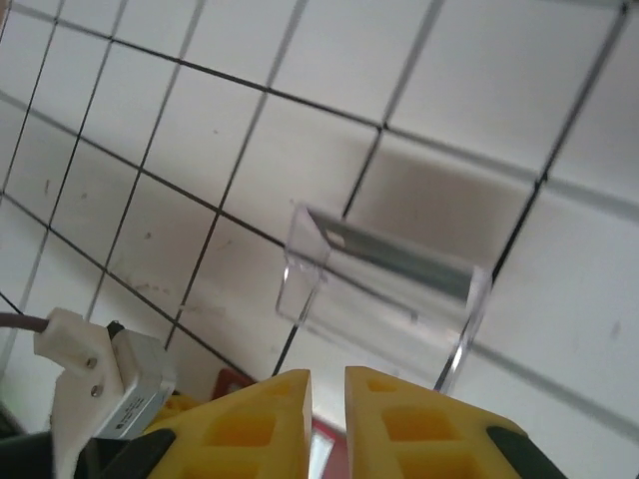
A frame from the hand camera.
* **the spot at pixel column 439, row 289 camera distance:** 0.230 metres
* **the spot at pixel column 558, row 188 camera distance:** 0.212 metres
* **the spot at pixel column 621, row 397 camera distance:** 0.195 metres
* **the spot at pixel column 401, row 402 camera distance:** 0.071 metres
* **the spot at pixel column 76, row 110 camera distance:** 0.397 metres
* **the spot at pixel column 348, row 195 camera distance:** 0.264 metres
